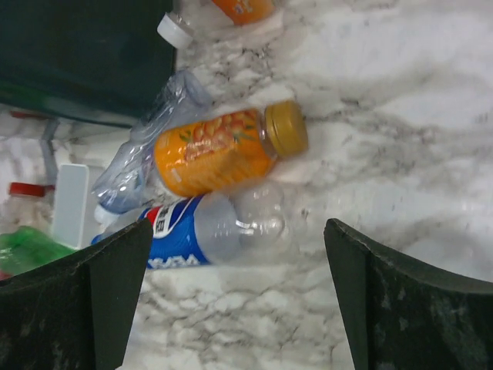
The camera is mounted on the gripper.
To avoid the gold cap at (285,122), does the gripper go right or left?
Left

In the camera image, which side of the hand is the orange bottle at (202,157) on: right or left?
Left

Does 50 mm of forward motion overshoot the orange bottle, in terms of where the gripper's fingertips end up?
Nope

